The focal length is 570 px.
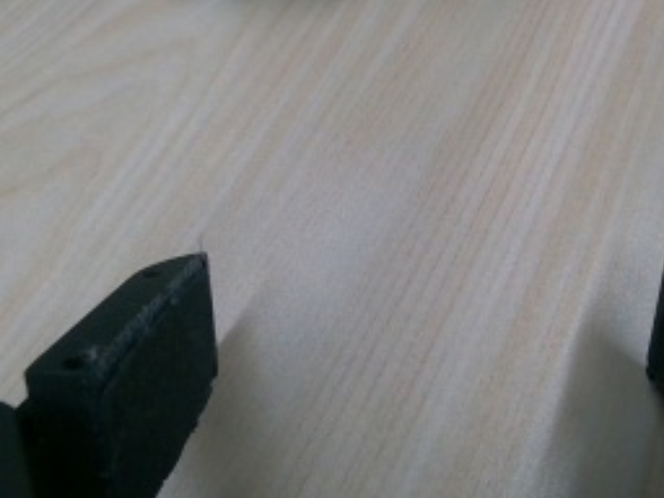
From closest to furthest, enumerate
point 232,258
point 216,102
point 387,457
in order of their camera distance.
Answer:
point 387,457 < point 232,258 < point 216,102

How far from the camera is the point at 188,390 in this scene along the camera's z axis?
82 millimetres

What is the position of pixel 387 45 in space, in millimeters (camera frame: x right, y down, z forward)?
(14, -52, 143)

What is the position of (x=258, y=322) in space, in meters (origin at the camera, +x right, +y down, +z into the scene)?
(-0.014, 0.014, 0.109)

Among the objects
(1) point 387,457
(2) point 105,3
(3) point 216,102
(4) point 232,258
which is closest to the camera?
(1) point 387,457

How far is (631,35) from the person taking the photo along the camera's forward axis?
139 mm

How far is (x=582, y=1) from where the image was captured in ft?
0.480

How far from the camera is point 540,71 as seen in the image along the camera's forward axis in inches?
5.31

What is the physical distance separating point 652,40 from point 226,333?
12.7 centimetres

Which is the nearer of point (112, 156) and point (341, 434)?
point (341, 434)

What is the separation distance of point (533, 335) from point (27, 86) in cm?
13.2

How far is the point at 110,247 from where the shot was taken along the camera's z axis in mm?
120

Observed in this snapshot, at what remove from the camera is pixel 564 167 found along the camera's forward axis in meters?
0.121

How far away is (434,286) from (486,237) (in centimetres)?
1.6

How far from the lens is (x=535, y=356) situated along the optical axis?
0.101 metres

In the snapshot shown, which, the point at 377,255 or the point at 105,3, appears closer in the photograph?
the point at 377,255

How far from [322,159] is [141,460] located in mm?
76

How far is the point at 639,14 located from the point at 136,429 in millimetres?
153

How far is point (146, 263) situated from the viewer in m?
0.118

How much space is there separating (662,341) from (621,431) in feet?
0.063

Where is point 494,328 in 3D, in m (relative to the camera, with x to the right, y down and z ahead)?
(0.031, 0.015, 0.105)

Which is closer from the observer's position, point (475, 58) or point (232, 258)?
point (232, 258)

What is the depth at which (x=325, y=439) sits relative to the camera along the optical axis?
0.098m
